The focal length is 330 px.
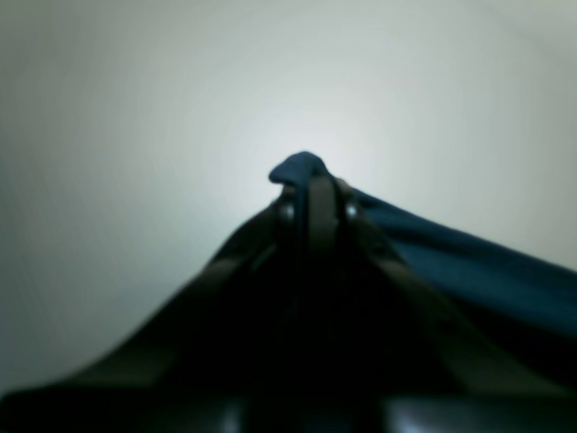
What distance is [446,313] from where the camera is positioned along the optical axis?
0.210ft

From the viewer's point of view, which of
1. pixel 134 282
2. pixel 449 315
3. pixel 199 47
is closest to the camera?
pixel 449 315

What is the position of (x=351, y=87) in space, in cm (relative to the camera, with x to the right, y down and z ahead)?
(4.8, -9.7, 24.4)

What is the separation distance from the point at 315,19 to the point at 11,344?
29.4 cm

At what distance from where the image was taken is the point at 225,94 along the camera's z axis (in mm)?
235

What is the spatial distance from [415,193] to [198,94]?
0.540 feet

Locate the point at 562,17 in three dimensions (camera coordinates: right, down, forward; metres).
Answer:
(0.254, -0.184, 0.284)

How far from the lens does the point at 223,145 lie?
0.717ft

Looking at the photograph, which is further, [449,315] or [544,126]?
[544,126]

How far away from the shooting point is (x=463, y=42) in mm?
267

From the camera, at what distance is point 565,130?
0.777ft

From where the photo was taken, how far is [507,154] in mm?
228

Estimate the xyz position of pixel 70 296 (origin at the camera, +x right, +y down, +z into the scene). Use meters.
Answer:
(-0.114, 0.042, 0.178)

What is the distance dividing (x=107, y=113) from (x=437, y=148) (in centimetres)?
22.8

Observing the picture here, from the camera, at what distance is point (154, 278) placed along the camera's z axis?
0.182 meters

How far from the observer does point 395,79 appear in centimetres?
24.9

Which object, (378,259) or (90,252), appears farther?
(90,252)

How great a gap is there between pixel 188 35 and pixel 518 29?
0.927 ft

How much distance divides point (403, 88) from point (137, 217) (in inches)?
8.16

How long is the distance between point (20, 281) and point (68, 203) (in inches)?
1.89

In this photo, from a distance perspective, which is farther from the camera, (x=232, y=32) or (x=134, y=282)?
(x=232, y=32)

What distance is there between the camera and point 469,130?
0.766 ft

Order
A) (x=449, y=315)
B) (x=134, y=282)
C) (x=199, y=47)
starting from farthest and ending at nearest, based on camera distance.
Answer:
(x=199, y=47)
(x=134, y=282)
(x=449, y=315)
